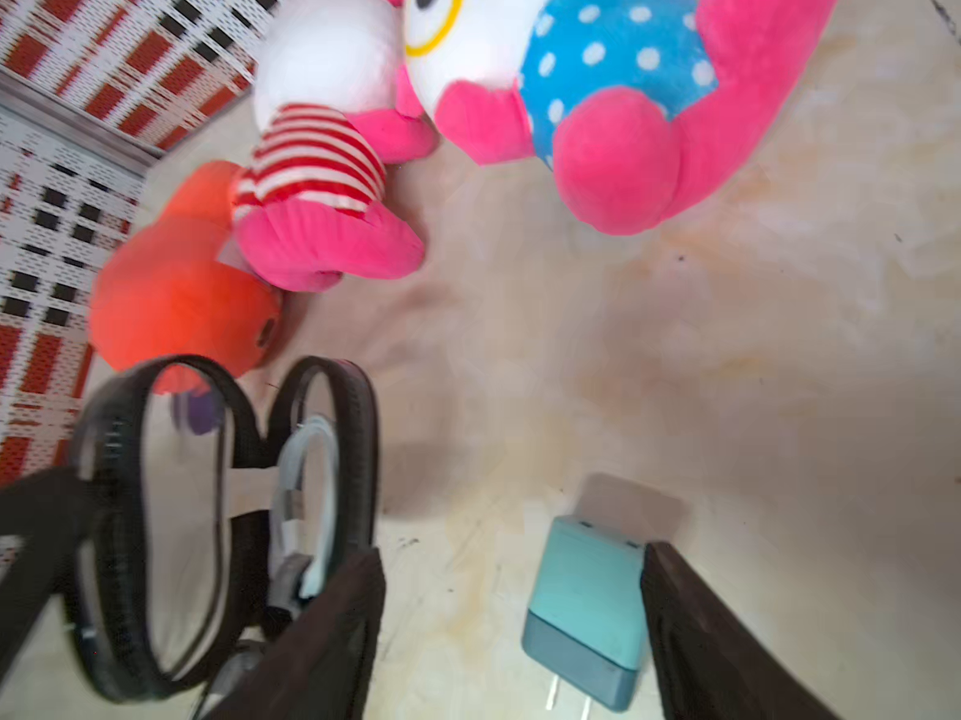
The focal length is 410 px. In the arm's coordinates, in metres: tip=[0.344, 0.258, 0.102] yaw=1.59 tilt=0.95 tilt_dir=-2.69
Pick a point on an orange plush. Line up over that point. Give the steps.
Orange plush: pixel (175, 303)
Where the gripper would land: (599, 559)
Error right in the image: about -0.219 m
Error up in the image: about 0.119 m
Image right, in the arm's axes = (cos(yaw), sin(yaw)) = (cos(1.59), sin(1.59)) = (-0.019, 1.000)
Image up, in the arm's axes = (-sin(yaw), cos(yaw)) = (-1.000, -0.019)
Move = error right * image right + error up * image up = -0.219 * (-0.019, 1.000) + 0.119 * (-1.000, -0.019) = (-0.115, -0.221) m
New position = tip + move = (0.344, 0.258) + (-0.115, -0.221) = (0.229, 0.037) m
Length of the move = sqrt((-0.115)^2 + (-0.221)^2) = 0.249 m
Already lined up (within 0.02 m)? 0.249 >= 0.02, so no
